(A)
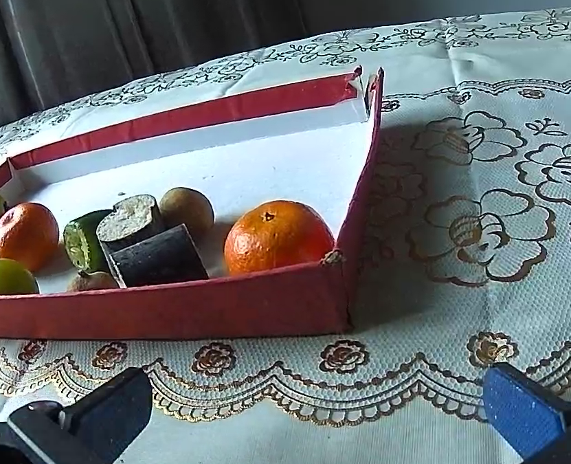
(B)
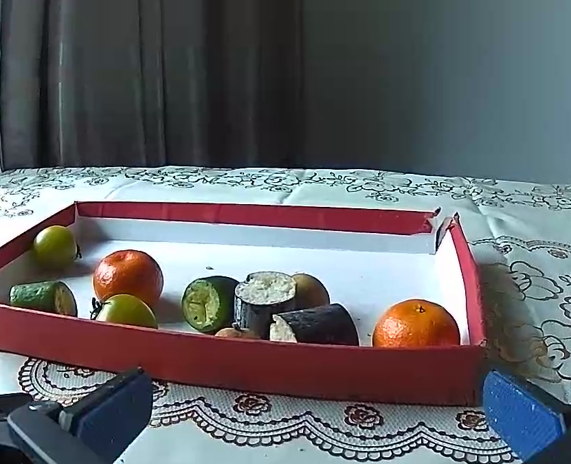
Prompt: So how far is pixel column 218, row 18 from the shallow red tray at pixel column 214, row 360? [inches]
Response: Best guess: 43.9 in.

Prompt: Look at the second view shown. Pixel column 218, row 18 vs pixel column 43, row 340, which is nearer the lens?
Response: Pixel column 43, row 340 is closer.

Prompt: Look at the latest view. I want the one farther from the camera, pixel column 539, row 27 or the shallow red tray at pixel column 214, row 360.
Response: Pixel column 539, row 27 is the farther one.

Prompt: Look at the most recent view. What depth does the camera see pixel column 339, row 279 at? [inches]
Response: 14.0 in, roughly.

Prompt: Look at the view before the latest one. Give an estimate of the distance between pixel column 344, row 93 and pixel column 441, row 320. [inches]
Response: 7.5 in

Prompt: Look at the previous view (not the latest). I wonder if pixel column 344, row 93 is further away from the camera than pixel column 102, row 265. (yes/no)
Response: yes

